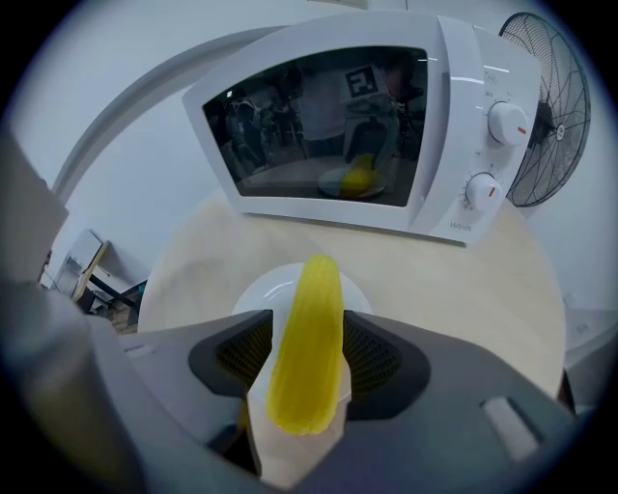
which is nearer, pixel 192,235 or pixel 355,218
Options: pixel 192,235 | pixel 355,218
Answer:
pixel 355,218
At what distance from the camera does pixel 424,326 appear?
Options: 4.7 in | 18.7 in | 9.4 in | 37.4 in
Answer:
4.7 in
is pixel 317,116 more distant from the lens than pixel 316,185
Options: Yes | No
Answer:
No
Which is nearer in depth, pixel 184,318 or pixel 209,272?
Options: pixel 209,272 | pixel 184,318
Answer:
pixel 184,318
